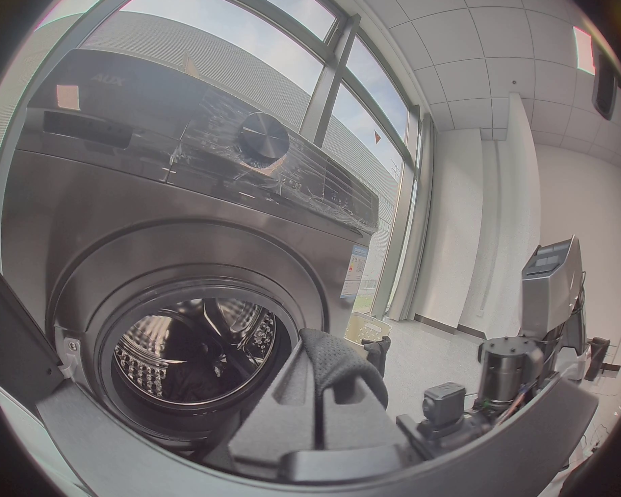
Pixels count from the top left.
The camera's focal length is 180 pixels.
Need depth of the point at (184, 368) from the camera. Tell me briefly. Roughly 0.35 m.
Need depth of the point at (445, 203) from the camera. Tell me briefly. Roughly 1.87 m.
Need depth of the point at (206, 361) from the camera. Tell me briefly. Roughly 0.43 m.
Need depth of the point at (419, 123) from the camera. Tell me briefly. Roughly 1.83 m.
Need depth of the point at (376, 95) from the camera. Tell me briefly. Roughly 1.30 m.
